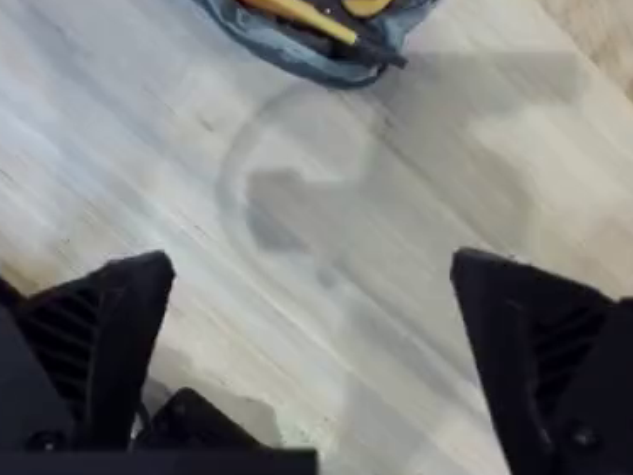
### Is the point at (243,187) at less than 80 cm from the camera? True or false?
true

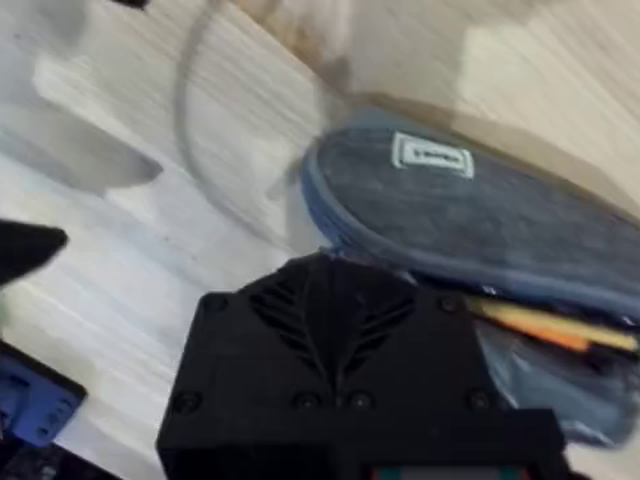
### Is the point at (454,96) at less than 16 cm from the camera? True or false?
false

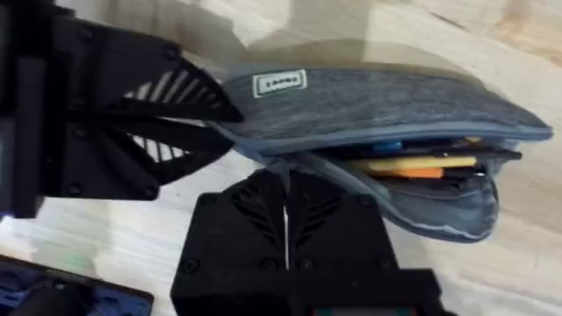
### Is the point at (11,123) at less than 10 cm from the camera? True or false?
false

